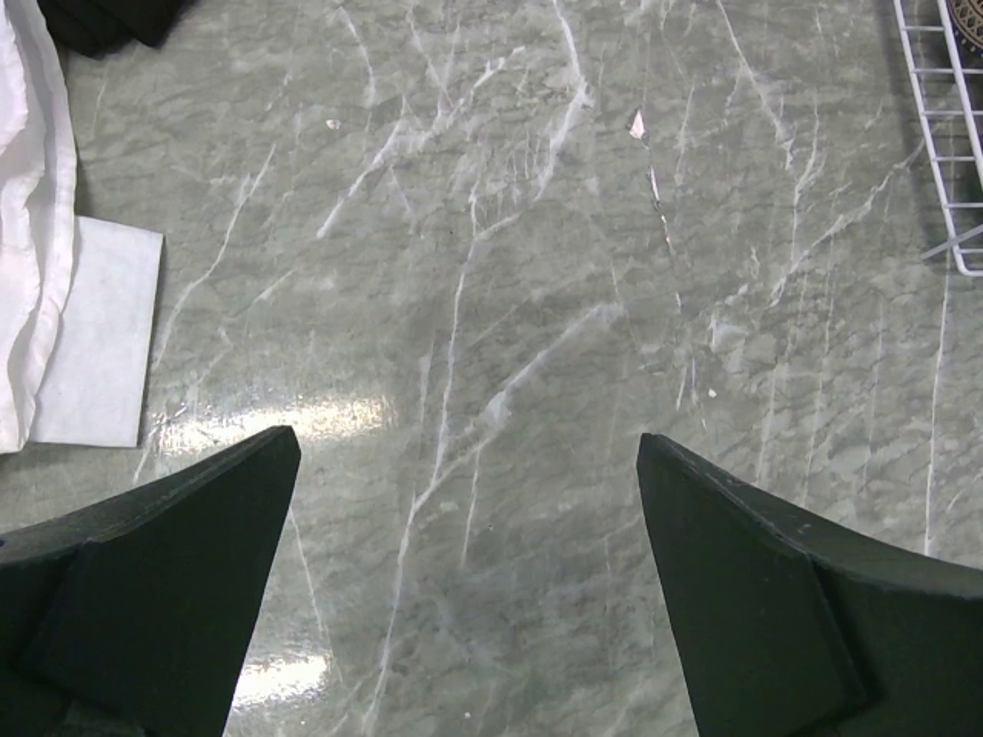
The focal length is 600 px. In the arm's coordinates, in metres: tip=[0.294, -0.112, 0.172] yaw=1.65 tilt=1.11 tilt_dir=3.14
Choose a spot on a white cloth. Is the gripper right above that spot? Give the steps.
White cloth: pixel (36, 126)
Going straight down, the gripper lands at: (426, 476)
Offset right in the image ≈ -0.195 m
Offset up in the image ≈ 0.160 m
Image right, in the arm's axes = (cos(yaw), sin(yaw)) = (cos(1.65), sin(1.65)) = (-0.079, 0.997)
Image up, in the arm's axes = (-sin(yaw), cos(yaw)) = (-0.997, -0.079)
Move = offset right × image right + offset up × image up = -0.195 × (-0.079, 0.997) + 0.160 × (-0.997, -0.079) = (-0.144, -0.207) m
New position = tip + move = (0.294, -0.112) + (-0.144, -0.207) = (0.150, -0.319) m
Distance to move = √((-0.144)² + (-0.207)²) = 0.252 m
Lined up (within 0.02 m)? 0.252 ≥ 0.02, so no
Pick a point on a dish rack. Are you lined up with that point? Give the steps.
Dish rack: pixel (949, 129)
Going straight down, the gripper lands at: (426, 476)
Offset right in the image ≈ 0.333 m
Offset up in the image ≈ 0.229 m
Image right, in the arm's axes = (cos(yaw), sin(yaw)) = (cos(1.65), sin(1.65)) = (-0.079, 0.997)
Image up, in the arm's axes = (-sin(yaw), cos(yaw)) = (-0.997, -0.079)
Move = offset right × image right + offset up × image up = 0.333 × (-0.079, 0.997) + 0.229 × (-0.997, -0.079) = (-0.255, 0.314) m
New position = tip + move = (0.294, -0.112) + (-0.255, 0.314) = (0.039, 0.202) m
Distance to move = √((-0.255)² + 0.314²) = 0.405 m
Lined up (within 0.02 m)? 0.405 ≥ 0.02, so no
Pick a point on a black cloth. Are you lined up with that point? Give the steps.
Black cloth: pixel (89, 26)
Going straight down, the gripper lands at: (426, 476)
Offset right in the image ≈ -0.179 m
Offset up in the image ≈ 0.219 m
Image right, in the arm's axes = (cos(yaw), sin(yaw)) = (cos(1.65), sin(1.65)) = (-0.079, 0.997)
Image up, in the arm's axes = (-sin(yaw), cos(yaw)) = (-0.997, -0.079)
Move = offset right × image right + offset up × image up = -0.179 × (-0.079, 0.997) + 0.219 × (-0.997, -0.079) = (-0.204, -0.196) m
New position = tip + move = (0.294, -0.112) + (-0.204, -0.196) = (0.090, -0.308) m
Distance to move = √((-0.204)² + (-0.196)²) = 0.283 m
Lined up (within 0.02 m)? 0.283 ≥ 0.02, so no
